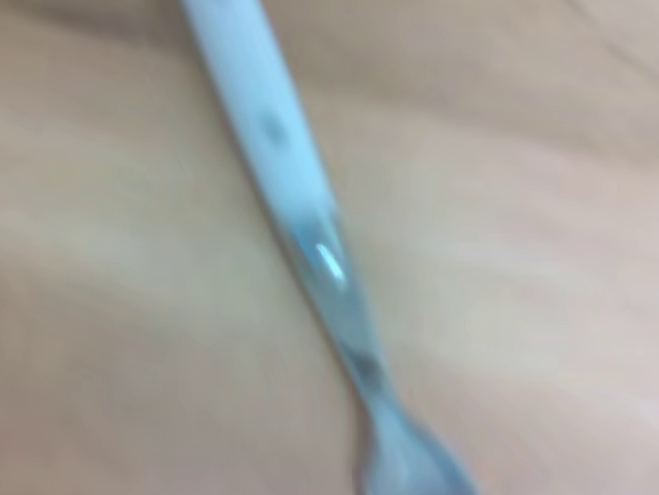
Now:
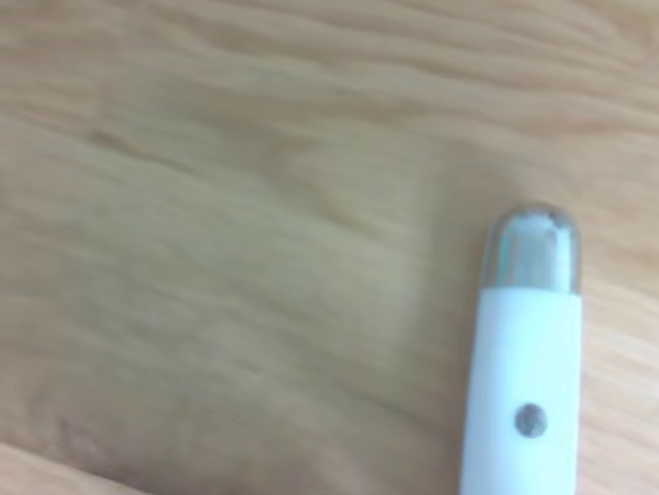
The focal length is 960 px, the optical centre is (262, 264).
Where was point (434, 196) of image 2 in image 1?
out of view
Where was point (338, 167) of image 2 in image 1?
out of view
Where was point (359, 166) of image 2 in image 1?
out of view
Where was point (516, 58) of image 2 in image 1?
out of view
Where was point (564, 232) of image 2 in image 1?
out of view
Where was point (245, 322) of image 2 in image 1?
out of view
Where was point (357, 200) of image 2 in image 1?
out of view
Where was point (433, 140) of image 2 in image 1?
out of view
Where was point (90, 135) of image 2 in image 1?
out of view
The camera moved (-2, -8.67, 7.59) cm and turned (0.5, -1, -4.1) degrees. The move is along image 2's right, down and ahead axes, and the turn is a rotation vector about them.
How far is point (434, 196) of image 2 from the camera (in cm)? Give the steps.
Match in image 1: out of view, so can't triangulate
Depth by eye: about 15.4 cm
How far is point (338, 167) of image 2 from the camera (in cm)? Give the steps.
Match in image 1: out of view, so can't triangulate
Depth by eye: about 15.5 cm
